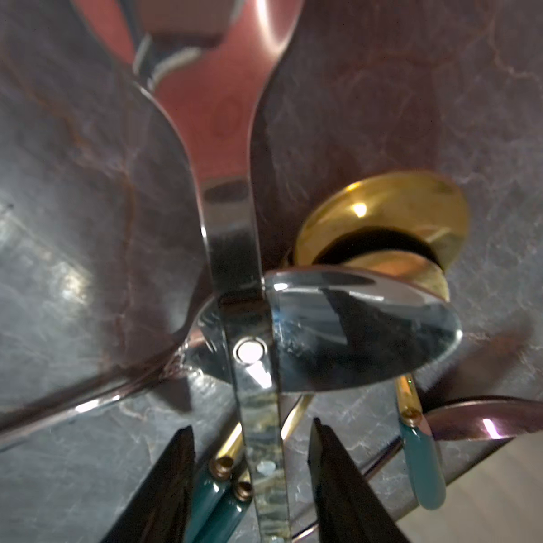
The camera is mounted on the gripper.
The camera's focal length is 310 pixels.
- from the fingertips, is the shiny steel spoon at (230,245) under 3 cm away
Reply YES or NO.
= NO.
